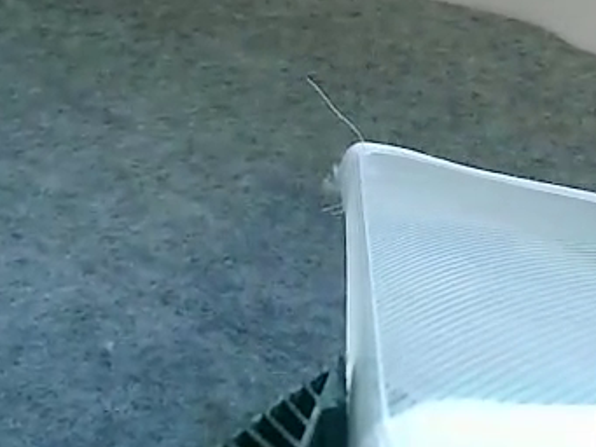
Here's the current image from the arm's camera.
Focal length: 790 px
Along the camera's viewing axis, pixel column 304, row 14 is 50.3 centimeters out.
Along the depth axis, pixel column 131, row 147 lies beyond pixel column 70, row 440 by 11.7 centimeters.
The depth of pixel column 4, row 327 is 31.8 centimeters.
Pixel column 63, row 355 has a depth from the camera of 30.9 centimeters.
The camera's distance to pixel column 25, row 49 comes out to 45.7 centimeters.
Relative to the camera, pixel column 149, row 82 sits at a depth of 44.1 centimeters.
